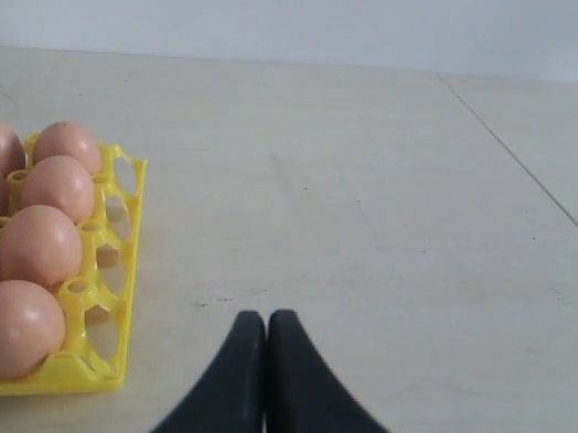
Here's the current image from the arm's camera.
Between the surface at (x=30, y=304) and the surface at (x=99, y=193), the one lying at greater depth is the surface at (x=99, y=193).
Seen from the camera, the surface at (x=383, y=233) lies at a depth of 43 cm.
From the surface at (x=99, y=193) to the surface at (x=30, y=304) it is 12 cm.
The distance from the camera to the surface at (x=279, y=179) is 47 cm.
The scene depth at the surface at (x=523, y=339) is 36 cm.
The range from the camera to the surface at (x=43, y=133) is 36 cm.
